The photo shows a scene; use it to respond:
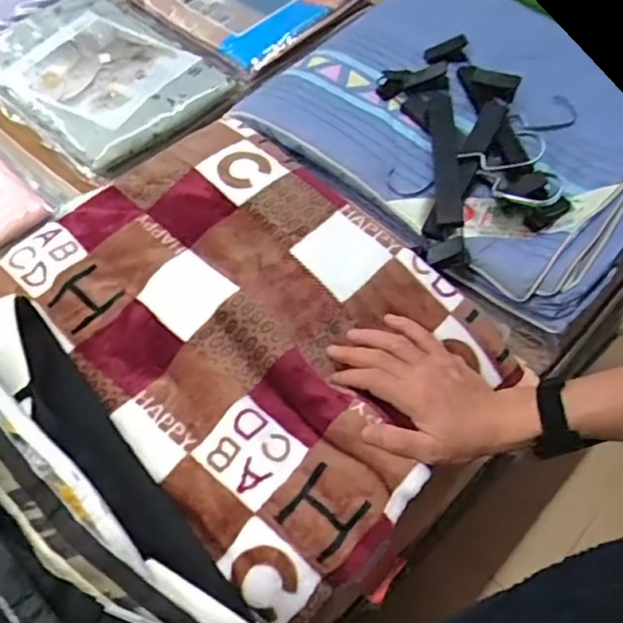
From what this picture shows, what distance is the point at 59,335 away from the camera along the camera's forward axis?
610mm

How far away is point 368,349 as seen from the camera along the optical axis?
60.7cm

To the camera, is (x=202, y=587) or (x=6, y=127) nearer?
(x=202, y=587)

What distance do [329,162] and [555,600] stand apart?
547 mm

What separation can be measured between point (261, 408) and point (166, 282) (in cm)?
16.9

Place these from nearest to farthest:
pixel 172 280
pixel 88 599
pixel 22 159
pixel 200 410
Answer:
pixel 88 599 < pixel 200 410 < pixel 172 280 < pixel 22 159

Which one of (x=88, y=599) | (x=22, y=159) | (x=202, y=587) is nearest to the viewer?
(x=88, y=599)

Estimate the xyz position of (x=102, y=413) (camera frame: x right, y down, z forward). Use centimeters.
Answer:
(-18.6, 9.0, 55.1)

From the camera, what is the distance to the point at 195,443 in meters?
0.550

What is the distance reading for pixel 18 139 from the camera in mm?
1013

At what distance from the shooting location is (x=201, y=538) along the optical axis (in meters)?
0.506

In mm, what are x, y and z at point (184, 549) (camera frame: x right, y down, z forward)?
(-99, 185, 482)

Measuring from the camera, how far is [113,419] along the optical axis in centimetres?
55.0

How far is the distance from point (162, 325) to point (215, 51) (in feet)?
2.127

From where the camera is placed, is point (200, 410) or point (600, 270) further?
point (600, 270)

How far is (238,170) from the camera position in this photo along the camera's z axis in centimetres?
71.5

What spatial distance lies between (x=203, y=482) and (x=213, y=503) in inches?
0.77

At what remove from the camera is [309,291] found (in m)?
0.636

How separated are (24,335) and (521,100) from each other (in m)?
0.691

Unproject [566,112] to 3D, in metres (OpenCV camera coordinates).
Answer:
(0.364, -0.285, 0.887)

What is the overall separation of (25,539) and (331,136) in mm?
597

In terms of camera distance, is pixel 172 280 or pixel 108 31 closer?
pixel 172 280

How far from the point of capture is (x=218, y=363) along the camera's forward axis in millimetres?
586
